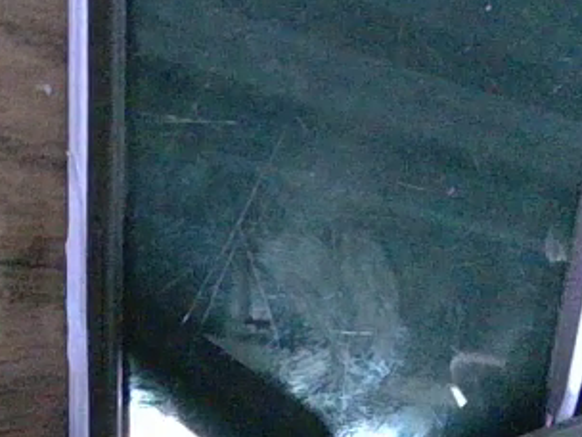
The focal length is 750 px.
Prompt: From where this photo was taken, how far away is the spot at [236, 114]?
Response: 8.3 cm.

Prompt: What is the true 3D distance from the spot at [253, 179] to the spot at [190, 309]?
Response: 1.6 cm.

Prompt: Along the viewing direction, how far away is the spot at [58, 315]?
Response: 8.9 cm.

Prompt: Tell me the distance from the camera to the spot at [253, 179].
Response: 8.6 cm.

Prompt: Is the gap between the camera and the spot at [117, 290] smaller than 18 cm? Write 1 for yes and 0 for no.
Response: 1

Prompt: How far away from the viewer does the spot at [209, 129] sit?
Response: 8.2 cm.

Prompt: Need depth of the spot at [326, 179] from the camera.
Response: 9.0 cm.

